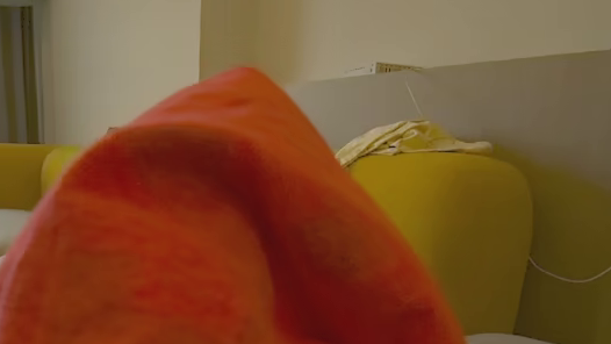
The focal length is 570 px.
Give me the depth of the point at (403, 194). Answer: approximately 1.2 metres
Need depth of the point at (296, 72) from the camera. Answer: approximately 2.2 metres
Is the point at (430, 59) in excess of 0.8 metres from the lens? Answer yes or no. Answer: yes
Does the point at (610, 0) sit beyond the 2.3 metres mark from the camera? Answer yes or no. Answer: no
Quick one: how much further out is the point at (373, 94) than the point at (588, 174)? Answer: approximately 0.4 metres
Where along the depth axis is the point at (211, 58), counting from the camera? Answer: approximately 2.2 metres
